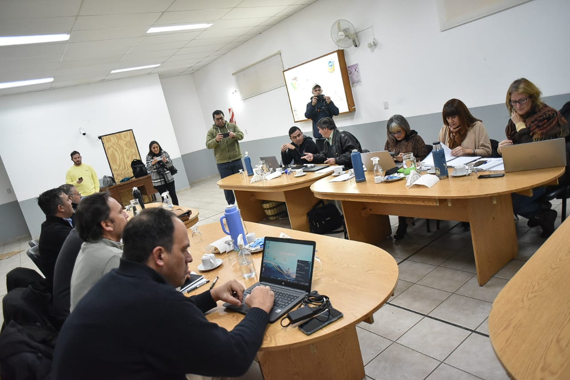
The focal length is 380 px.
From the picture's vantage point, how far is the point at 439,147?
270 centimetres

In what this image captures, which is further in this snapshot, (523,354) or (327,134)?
(327,134)

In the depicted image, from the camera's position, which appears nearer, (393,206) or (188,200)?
(393,206)

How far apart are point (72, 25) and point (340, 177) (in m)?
4.07

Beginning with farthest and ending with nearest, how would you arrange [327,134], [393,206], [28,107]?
[28,107] → [327,134] → [393,206]

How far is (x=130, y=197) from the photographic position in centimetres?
905

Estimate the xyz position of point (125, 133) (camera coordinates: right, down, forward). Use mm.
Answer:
(-4008, -1424, 9445)

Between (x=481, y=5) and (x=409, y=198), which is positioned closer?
(x=409, y=198)

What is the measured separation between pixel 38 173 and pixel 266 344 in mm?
8929

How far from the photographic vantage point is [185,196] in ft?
30.8

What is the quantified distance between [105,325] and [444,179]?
2452 millimetres

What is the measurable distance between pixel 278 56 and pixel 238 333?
7444mm

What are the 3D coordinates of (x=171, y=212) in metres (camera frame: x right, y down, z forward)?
(-0.41, 0.08, 1.34)

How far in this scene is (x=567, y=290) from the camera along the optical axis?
117cm

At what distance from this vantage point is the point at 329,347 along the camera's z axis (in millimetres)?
1842

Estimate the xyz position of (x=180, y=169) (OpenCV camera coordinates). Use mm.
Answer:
(-2879, -577, 10344)

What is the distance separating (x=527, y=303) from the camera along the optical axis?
1.15 m

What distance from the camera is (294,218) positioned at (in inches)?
176

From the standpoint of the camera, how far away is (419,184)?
276 cm

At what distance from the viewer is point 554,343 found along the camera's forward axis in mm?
956

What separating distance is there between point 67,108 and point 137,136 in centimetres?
165

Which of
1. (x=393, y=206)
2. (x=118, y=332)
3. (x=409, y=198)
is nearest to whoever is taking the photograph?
(x=118, y=332)

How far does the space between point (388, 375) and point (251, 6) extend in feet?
18.9
